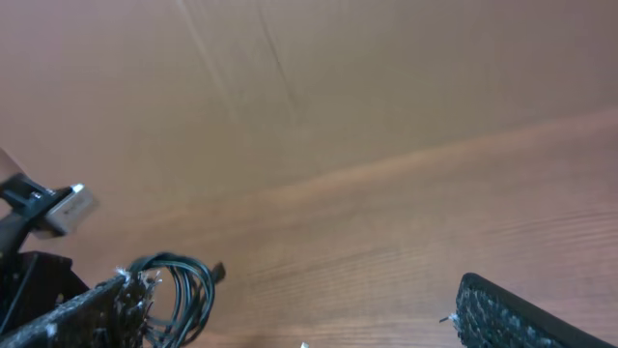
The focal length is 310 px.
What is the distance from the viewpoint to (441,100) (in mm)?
604

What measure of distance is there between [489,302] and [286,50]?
588mm

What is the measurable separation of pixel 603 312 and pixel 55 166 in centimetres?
112.0

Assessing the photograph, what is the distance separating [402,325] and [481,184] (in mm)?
278

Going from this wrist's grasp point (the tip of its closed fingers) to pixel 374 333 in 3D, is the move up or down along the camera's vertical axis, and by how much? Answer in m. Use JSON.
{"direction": "down", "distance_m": 0.157}

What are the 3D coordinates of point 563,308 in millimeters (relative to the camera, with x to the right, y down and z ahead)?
(265, 141, 320)

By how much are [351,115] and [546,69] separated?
0.353 meters

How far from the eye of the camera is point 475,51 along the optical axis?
55.1 centimetres

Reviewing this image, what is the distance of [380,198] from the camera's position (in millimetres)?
574

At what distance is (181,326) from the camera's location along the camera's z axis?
258 mm

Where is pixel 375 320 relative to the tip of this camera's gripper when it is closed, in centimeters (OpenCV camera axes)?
(8.5, 14.7, 28.9)

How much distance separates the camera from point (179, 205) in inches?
33.46

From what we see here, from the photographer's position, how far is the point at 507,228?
42.3 centimetres

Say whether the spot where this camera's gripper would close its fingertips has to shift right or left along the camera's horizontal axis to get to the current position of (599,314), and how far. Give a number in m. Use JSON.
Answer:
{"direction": "right", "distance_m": 0.287}

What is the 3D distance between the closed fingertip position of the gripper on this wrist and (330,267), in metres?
0.403

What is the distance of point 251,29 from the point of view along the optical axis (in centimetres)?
58.6

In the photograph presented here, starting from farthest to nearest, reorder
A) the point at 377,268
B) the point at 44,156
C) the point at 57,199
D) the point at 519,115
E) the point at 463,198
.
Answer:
1. the point at 44,156
2. the point at 519,115
3. the point at 463,198
4. the point at 377,268
5. the point at 57,199

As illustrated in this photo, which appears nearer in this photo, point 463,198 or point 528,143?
point 463,198

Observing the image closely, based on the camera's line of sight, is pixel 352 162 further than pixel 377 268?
Yes

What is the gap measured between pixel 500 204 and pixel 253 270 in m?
0.405

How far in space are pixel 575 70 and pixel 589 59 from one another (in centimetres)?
2.2

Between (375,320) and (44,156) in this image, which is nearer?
(375,320)

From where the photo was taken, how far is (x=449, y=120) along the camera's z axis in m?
0.623

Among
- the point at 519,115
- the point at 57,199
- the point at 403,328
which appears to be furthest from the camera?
the point at 519,115

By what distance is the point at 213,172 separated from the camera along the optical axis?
77.5 cm

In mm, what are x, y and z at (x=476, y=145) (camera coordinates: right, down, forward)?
(329, -52, 604)

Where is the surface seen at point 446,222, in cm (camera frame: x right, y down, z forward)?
(21.1, 7.6, 47.0)
